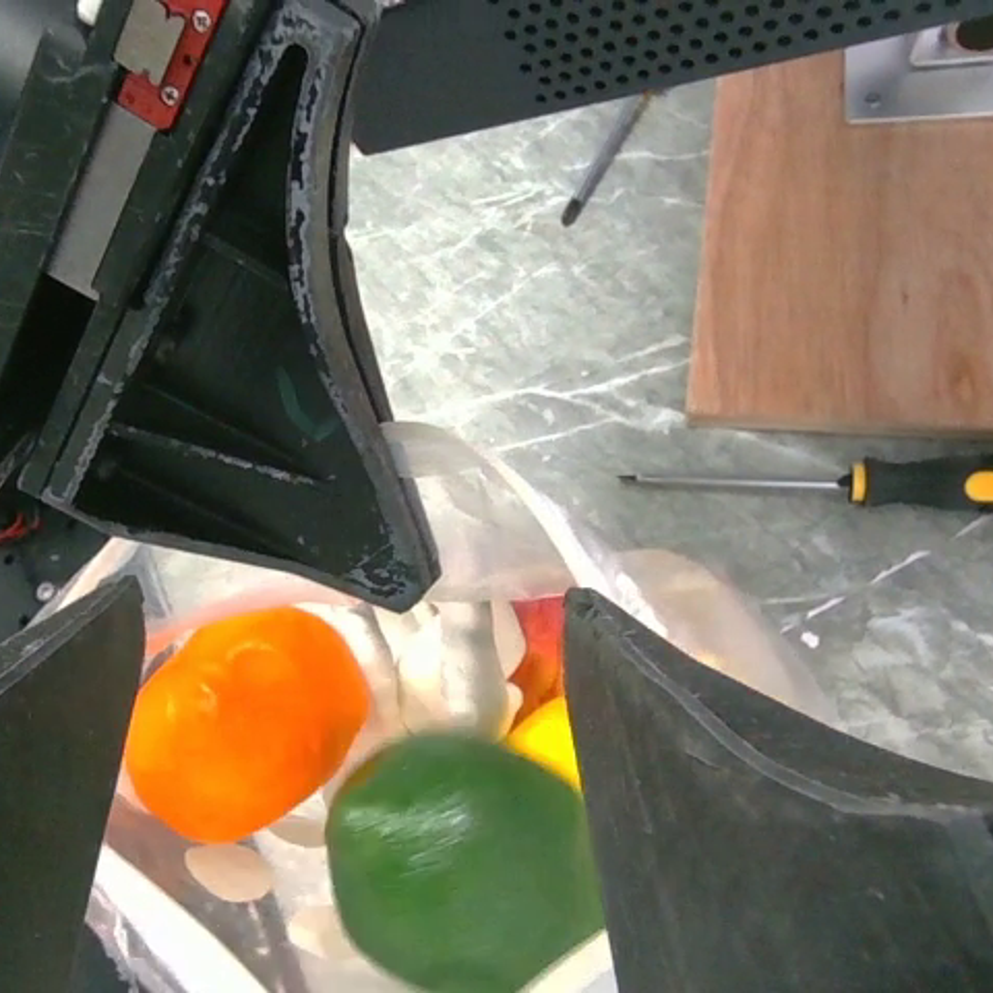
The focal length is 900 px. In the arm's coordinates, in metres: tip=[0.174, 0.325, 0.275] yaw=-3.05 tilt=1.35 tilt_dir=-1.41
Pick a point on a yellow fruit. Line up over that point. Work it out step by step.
Yellow fruit: pixel (538, 739)
Going straight down, the gripper lands at: (486, 748)
Offset right in the picture ≈ 0.013 m
Offset up in the picture ≈ 0.005 m
Picture right, in the arm's axes = (cos(yaw), sin(yaw)) = (cos(-3.05), sin(-3.05)) = (-0.996, -0.091)
Picture up, in the arm's axes = (-sin(yaw), cos(yaw)) = (0.091, -0.996)
Move = offset right * picture right + offset up * picture up = 0.013 * (-0.996, -0.091) + 0.005 * (0.091, -0.996) = (-0.012, -0.006) m
New position = tip + move = (0.174, 0.325) + (-0.012, -0.006) = (0.162, 0.319) m
Distance to move = sqrt((-0.012)^2 + (-0.006)^2) = 0.013 m
Lined up before moving (within 0.02 m)? 0.013 < 0.02, so yes
